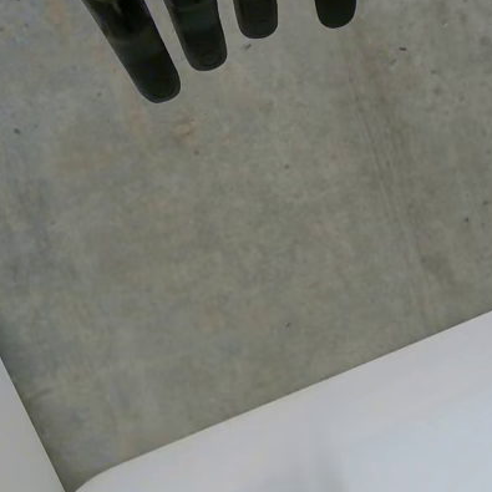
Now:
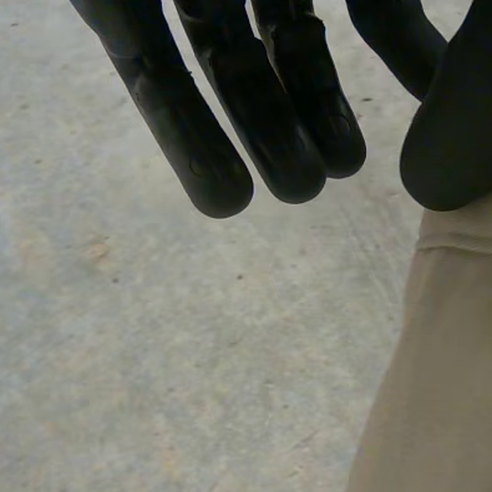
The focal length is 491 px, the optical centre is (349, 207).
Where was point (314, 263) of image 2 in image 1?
[341, 167]
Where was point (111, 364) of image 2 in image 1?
[188, 212]
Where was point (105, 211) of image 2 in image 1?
[193, 99]
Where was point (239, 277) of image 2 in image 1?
[286, 166]
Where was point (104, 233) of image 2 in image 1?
[191, 116]
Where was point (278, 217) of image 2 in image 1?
[321, 128]
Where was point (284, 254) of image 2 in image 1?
[321, 156]
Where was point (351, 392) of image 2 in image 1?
[350, 259]
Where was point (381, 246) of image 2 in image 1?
[390, 163]
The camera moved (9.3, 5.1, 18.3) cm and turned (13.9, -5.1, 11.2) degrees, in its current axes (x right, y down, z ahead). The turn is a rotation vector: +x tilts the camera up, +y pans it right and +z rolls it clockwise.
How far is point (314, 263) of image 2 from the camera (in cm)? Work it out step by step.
In image 1: (341, 167)
Lens distortion: small
Corrected for the turn = (341, 167) rotated by (-13.9, 5.1, -11.2) degrees = (389, 284)
Shift in x = 389 - 314 = 75 px
Pixels from centre = 389 - 349 = 40 px
Depth = (focal length · move right - pixels from centre · move ahead) / shift = (491 · 9.3 - 40 · 18.3) / 75 = (4566.3 - 732) / 75 = 3834.3 / 75 = 51.1 cm
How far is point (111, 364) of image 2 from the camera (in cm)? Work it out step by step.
In image 1: (188, 212)
Lens distortion: small
Corrected for the turn = (188, 212) rotated by (-13.9, 5.1, -11.2) degrees = (246, 359)
Shift in x = 246 - 111 = 135 px
Pixels from centre = 246 - 349 = -103 px
Depth = (focal length · move right - pixels from centre · move ahead) / shift = (491 · 9.3 - (-103) · 18.3) / 135 = (4566.3 - (-1884.9)) / 135 = 6451.2 / 135 = 47.8 cm
